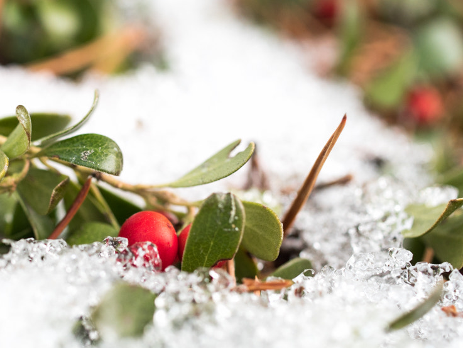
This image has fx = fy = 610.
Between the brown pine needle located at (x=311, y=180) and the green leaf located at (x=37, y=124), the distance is 43 mm.
